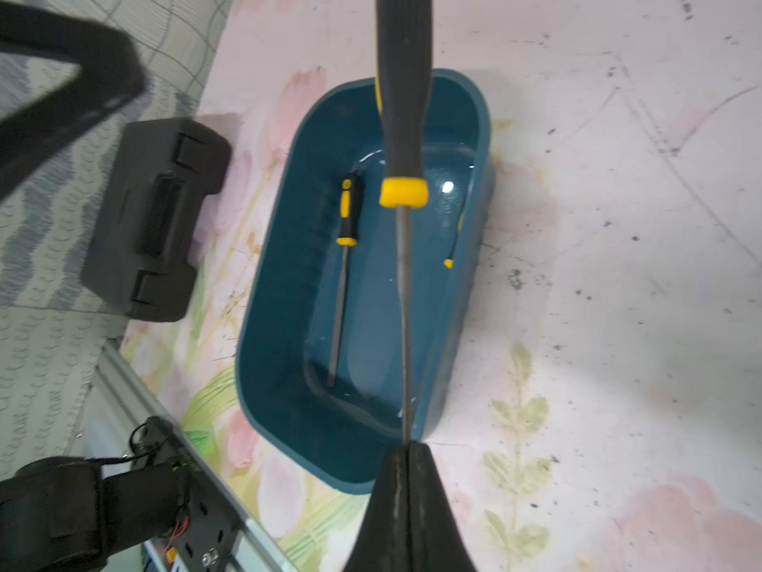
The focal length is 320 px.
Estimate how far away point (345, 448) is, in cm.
22.7
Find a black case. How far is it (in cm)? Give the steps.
Location: (174, 156)
Endpoints: (127, 315), (183, 118)
Apparent span = √((183 - 127)² + (315 - 118)²) = 205 px
Physical span ≈ 22.4 cm
Depth = focal length × physical span / apparent span = 320 × 22.4 / 205 = 35.0 cm
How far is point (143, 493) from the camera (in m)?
0.310
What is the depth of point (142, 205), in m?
0.390
